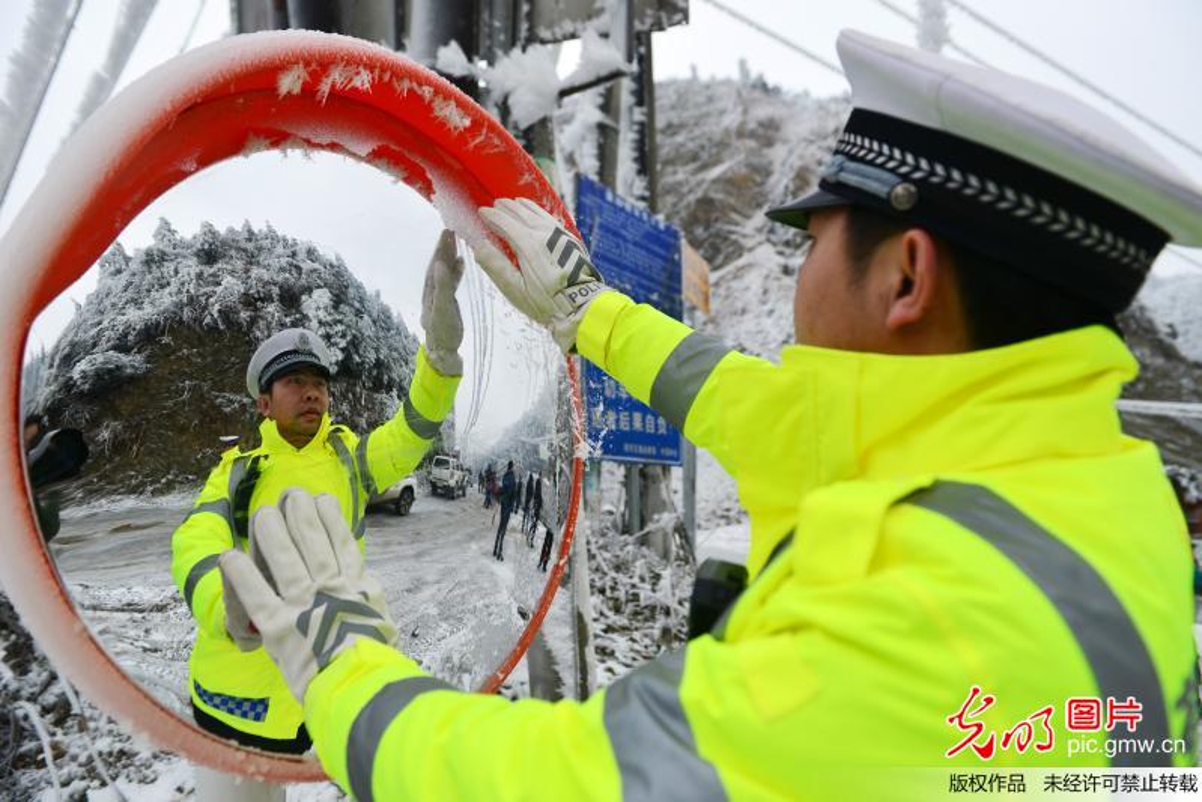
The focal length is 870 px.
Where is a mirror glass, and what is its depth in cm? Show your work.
Pixel: (193, 405)
Opposite edges: (35, 324), (563, 504)
Size in pixels = √((563 − 35)² + (504 − 324)²) = 558 px
Actual size ≈ 69.6 cm
Depth = focal length × actual size / size in pixels = 870 × 69.6 / 558 = 108.5 cm
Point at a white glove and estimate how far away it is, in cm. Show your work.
Pixel: (307, 587)
Opposite edges: (285, 492), (328, 664)
Size in pixels = √((328 − 285)² + (664 − 492)²) = 177 px
Actual size ≈ 19.0 cm
Depth = focal length × actual size / size in pixels = 870 × 19.0 / 177 = 93.4 cm
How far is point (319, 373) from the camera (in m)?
1.11
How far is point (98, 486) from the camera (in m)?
0.98
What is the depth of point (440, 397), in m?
1.24
